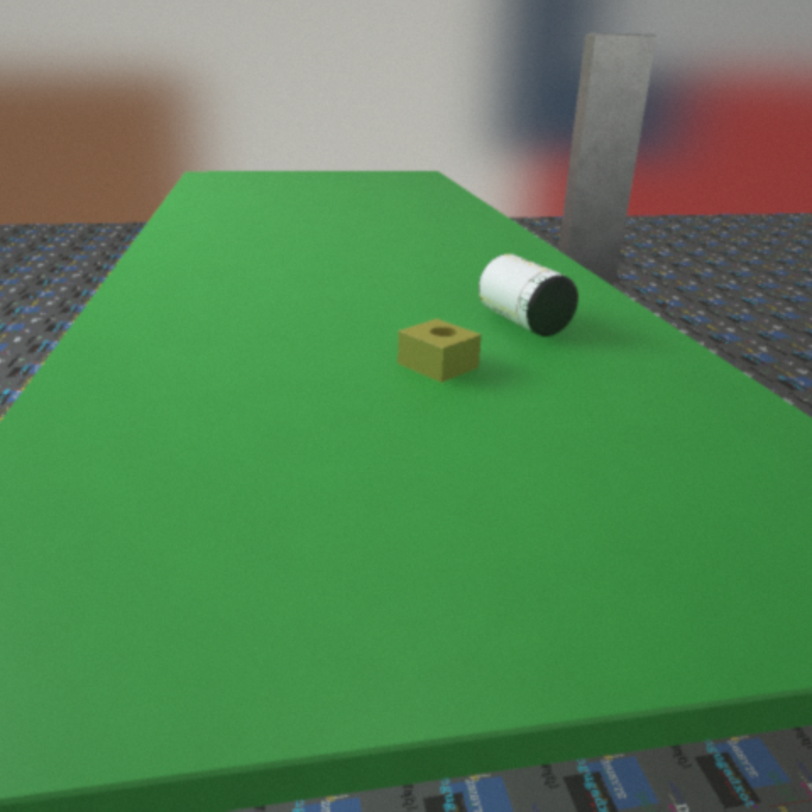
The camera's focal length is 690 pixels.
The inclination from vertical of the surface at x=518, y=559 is 90 deg.
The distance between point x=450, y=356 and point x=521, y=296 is 156 mm.
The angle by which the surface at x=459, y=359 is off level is 90 deg.
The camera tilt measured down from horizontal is 27 deg.
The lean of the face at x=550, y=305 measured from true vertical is 0 deg.
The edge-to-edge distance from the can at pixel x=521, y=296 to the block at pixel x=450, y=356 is 99 mm.
